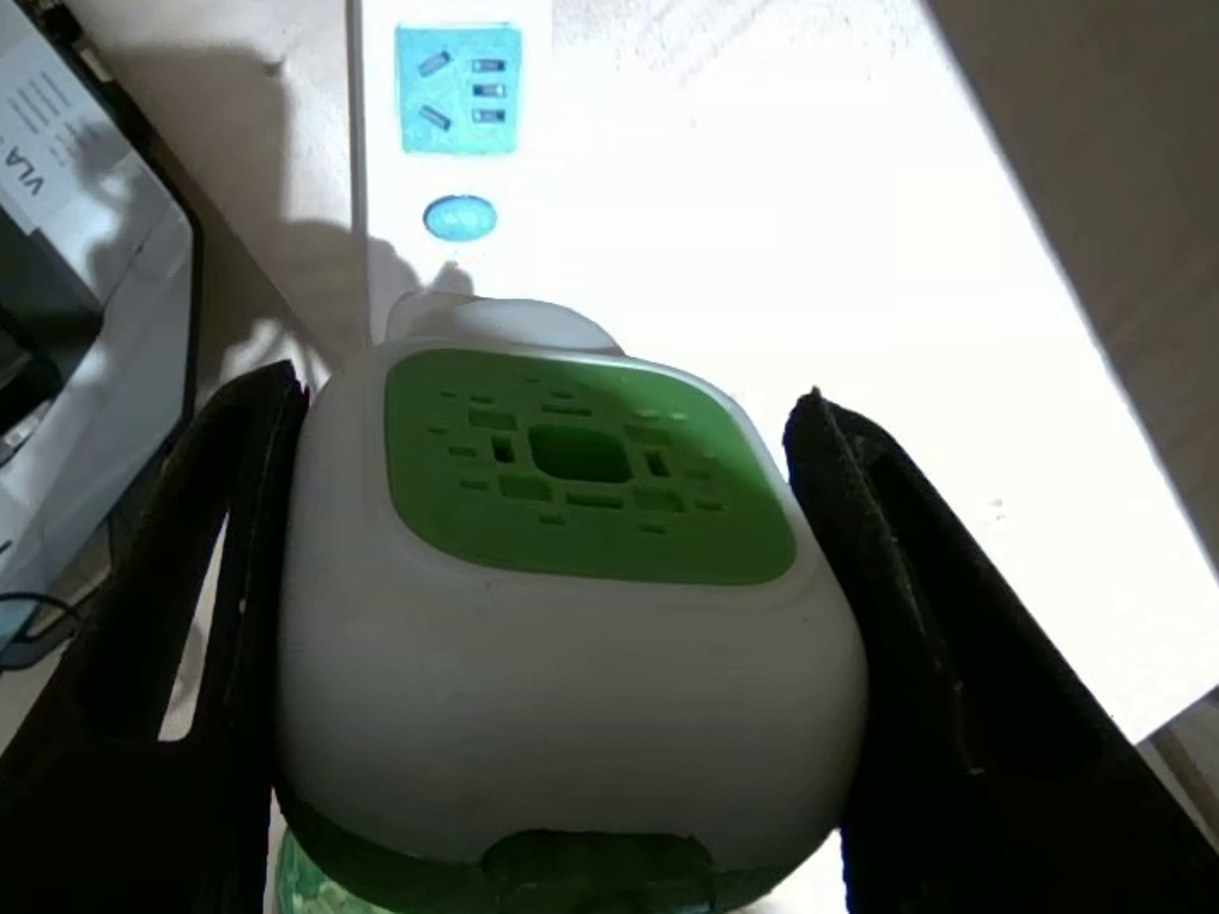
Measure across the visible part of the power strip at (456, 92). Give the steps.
Physical span ≈ 5.1 cm
Edges: (351, 92), (537, 92)
Span in the image = 537 − 351 = 186 px
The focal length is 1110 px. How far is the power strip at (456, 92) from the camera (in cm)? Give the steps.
Depth = focal length × physical span / span in the image = 1110 × 5.1 / 186 = 30.4 cm
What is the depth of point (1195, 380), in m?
0.379
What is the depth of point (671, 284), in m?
0.347
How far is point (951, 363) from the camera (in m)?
0.365
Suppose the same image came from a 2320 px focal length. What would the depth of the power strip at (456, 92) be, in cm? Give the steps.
Depth = focal length × physical span / span in the image = 2320 × 5.1 / 186 = 63.6 cm
